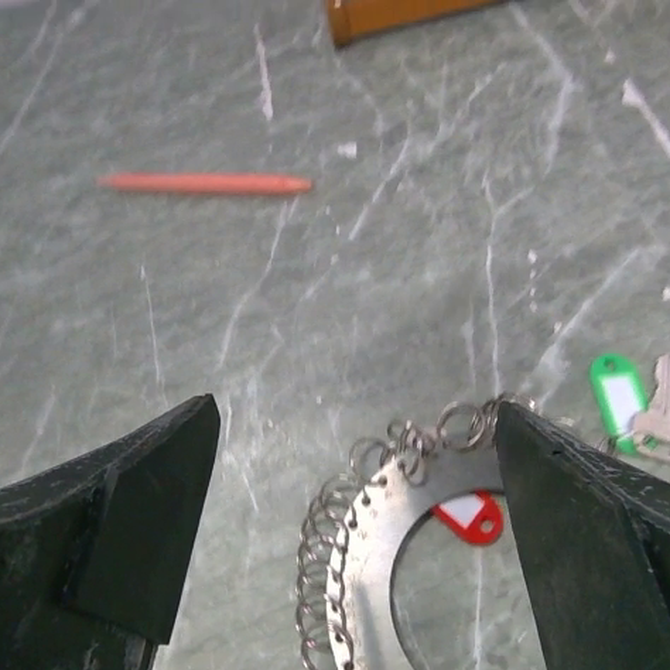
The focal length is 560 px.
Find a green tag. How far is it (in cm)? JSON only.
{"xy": [621, 395], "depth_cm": 25.9}
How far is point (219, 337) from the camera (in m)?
0.30
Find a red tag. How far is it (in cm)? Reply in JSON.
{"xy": [472, 516], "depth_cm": 24.4}
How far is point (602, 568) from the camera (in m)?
0.09
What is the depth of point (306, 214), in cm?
33.3
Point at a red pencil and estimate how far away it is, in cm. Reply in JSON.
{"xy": [222, 184], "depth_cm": 34.4}
